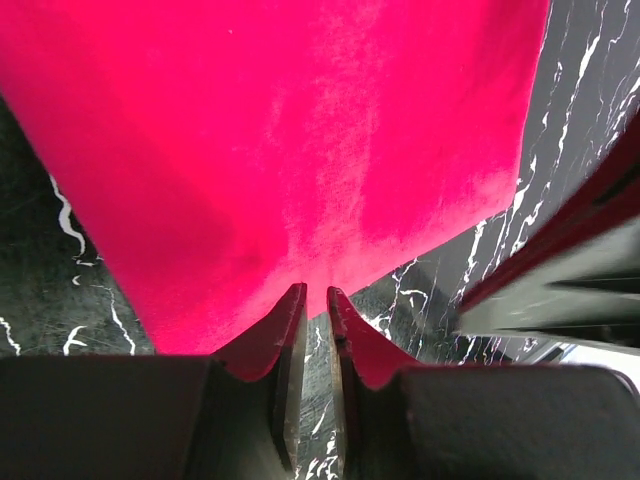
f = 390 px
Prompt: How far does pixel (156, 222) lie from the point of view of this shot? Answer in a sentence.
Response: The image puts pixel (156, 222) at a depth of 12.6cm.

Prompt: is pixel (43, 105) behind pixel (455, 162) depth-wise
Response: no

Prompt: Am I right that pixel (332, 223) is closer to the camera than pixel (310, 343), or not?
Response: yes

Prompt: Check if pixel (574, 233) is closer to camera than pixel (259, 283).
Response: yes

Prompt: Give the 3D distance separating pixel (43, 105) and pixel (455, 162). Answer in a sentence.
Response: In the real scene, pixel (43, 105) and pixel (455, 162) are separated by 17.9cm, point to point.

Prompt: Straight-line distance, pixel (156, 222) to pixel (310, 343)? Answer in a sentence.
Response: The distance separating pixel (156, 222) and pixel (310, 343) is roughly 13.0cm.

